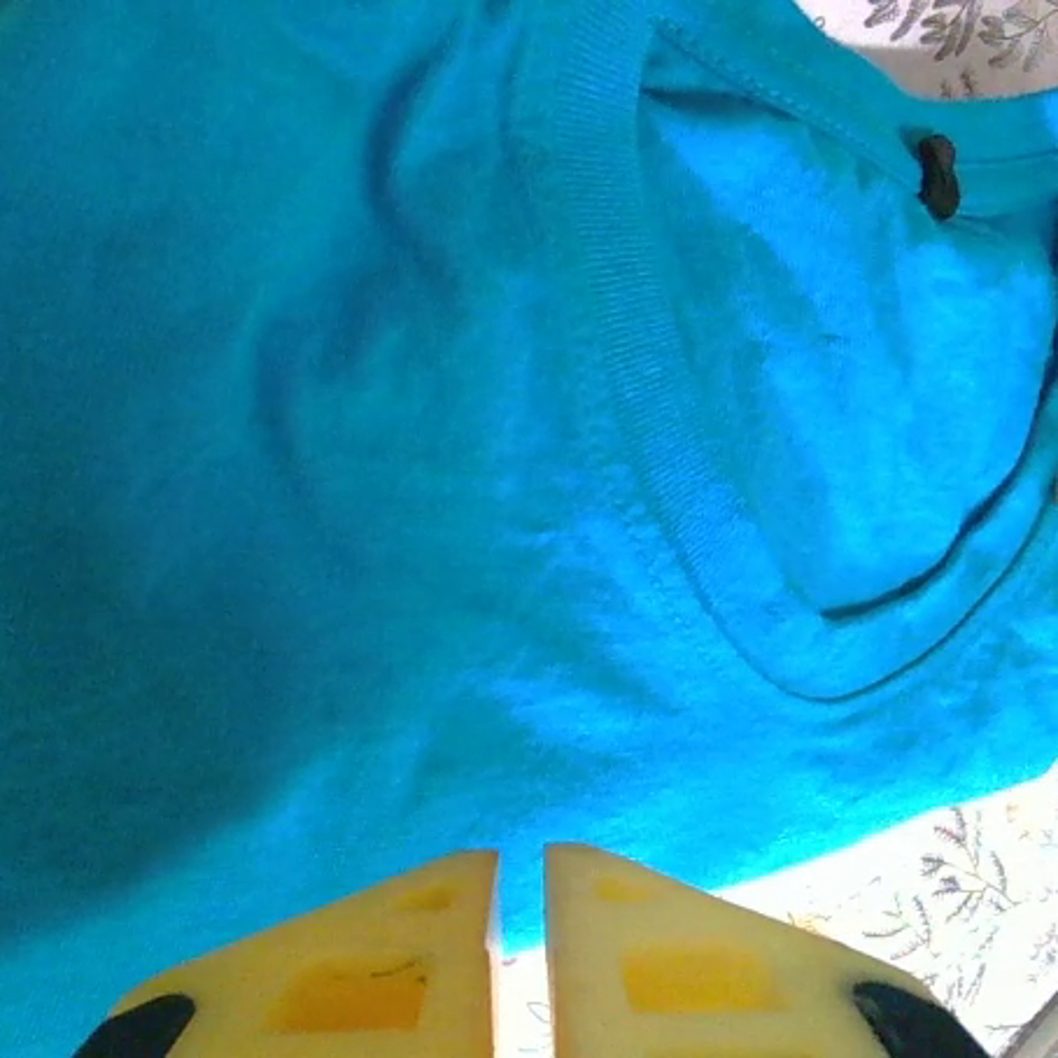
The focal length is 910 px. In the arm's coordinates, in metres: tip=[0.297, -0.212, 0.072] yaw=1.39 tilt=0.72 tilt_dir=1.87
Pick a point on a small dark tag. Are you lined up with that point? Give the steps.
Small dark tag: at (937, 173)
Where the gripper would land, going straight down: (351, 784)
Gap right in the image ~ 0.116 m
Gap up in the image ~ 0.093 m
Image right, in the arm's axes = (cos(yaw), sin(yaw)) = (cos(1.39), sin(1.39)) = (0.180, 0.984)
Image up, in the arm's axes = (-sin(yaw), cos(yaw)) = (-0.984, 0.180)
Move = gap right * image right + gap up * image up = 0.116 * (0.180, 0.984) + 0.093 * (-0.984, 0.180) = (-0.071, 0.131) m
Goal = tip + move = (0.297, -0.212) + (-0.071, 0.131) = (0.226, -0.081) m
Distance to move = sqrt((-0.071)**2 + 0.131**2) = 0.149 m
Lined up (within 0.02 m)? 0.149 >= 0.02, so no
